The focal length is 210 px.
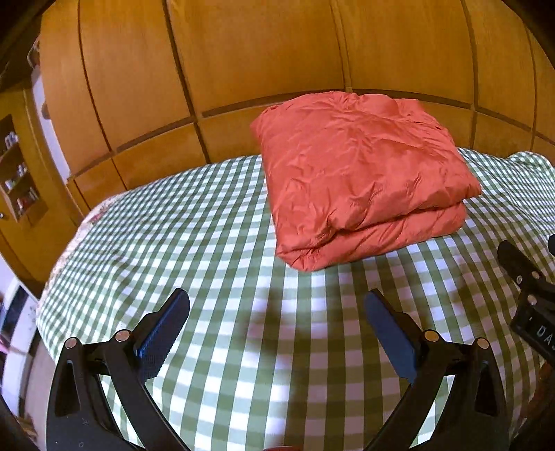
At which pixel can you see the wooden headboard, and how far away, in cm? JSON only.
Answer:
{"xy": [243, 58], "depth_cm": 36.7}

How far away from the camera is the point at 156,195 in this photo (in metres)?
0.448

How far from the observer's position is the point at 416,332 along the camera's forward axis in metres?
0.065

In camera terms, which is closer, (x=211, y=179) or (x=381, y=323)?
(x=381, y=323)

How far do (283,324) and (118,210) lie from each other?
528 millimetres

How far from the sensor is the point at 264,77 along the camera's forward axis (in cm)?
39.7

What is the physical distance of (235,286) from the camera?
0.219m

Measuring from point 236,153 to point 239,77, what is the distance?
20.3cm

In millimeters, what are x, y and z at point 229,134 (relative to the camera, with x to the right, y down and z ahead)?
(-117, -251, 500)

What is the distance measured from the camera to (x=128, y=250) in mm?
311

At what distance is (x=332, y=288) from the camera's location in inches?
7.74

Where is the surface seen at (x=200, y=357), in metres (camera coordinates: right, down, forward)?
(-0.068, 0.115, 0.162)

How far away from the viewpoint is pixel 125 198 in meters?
0.502

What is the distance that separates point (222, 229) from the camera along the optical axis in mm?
297

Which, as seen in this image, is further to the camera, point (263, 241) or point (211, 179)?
point (211, 179)

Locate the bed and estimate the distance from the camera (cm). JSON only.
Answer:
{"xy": [194, 221], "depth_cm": 32.8}

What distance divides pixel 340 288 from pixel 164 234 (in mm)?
280

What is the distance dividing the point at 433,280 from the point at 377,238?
81 mm

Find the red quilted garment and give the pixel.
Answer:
(361, 173)

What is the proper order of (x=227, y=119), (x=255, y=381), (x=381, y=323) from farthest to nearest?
(x=227, y=119)
(x=255, y=381)
(x=381, y=323)
